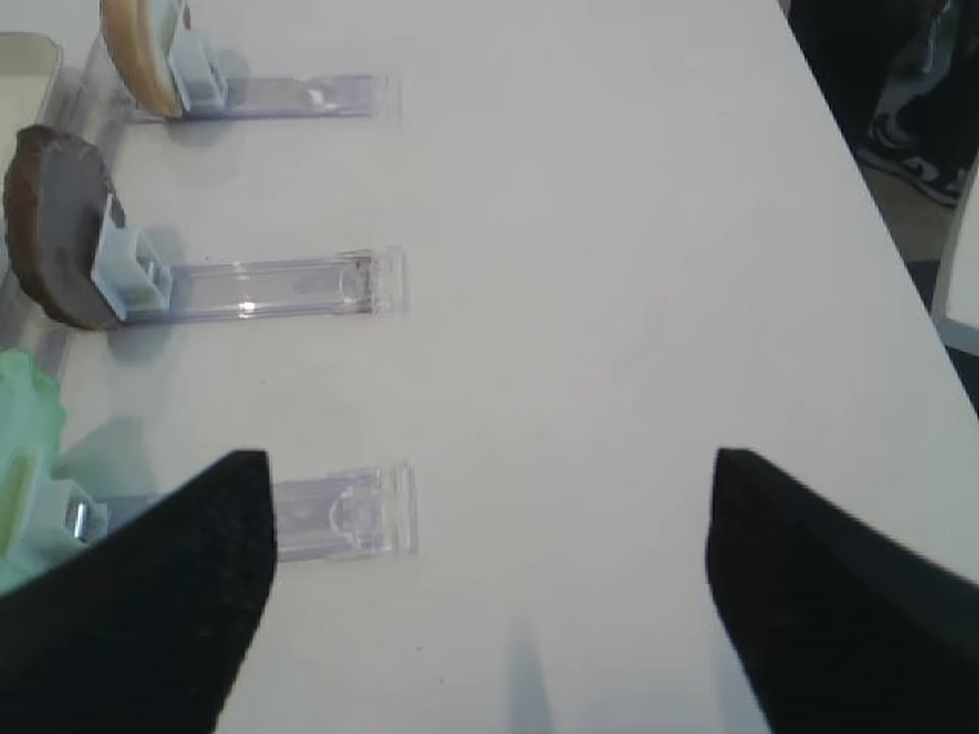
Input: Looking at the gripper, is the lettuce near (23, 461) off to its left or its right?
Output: left
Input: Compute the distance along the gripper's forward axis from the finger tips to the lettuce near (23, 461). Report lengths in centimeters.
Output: 14.4
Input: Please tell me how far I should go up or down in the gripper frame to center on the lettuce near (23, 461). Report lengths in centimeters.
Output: 7.8 down
